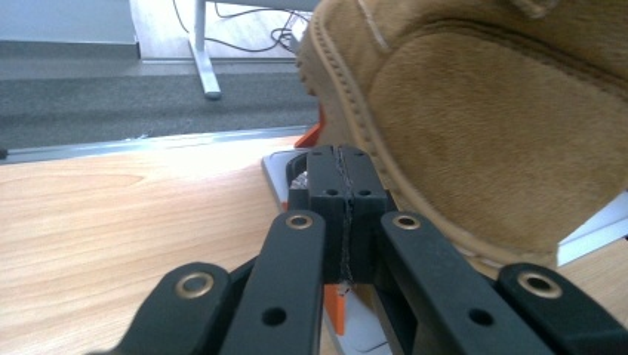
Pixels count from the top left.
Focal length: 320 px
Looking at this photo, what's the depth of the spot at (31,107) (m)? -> roughly 1.12 m
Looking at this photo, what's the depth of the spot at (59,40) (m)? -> roughly 1.27 m
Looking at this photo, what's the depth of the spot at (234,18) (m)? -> roughly 1.93 m
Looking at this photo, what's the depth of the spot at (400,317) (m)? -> roughly 0.07 m
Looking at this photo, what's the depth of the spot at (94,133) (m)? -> roughly 1.12 m
